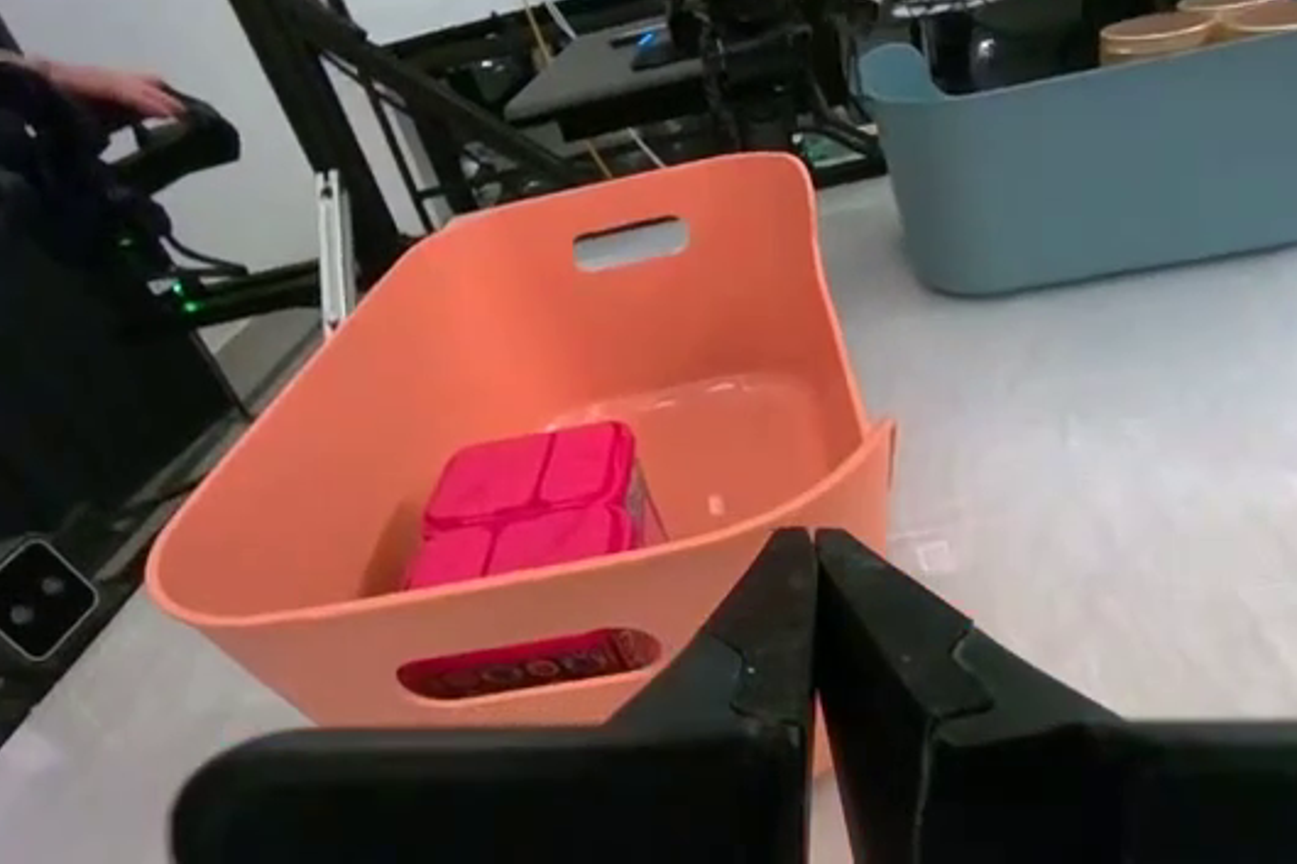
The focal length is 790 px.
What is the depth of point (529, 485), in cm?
24.8
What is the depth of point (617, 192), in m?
0.39
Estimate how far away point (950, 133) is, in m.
0.38
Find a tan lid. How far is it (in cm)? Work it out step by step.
Pixel: (1156, 33)
Edges: (1102, 39), (1209, 27)
Apparent size = √((1209 − 1102)² + (39 − 27)²) = 108 px
Real size ≈ 5.8 cm
Depth = focal length × real size ÷ apparent size = 790 × 5.8 ÷ 108 = 42.4 cm
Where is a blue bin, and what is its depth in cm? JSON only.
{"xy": [1178, 157], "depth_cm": 38.8}
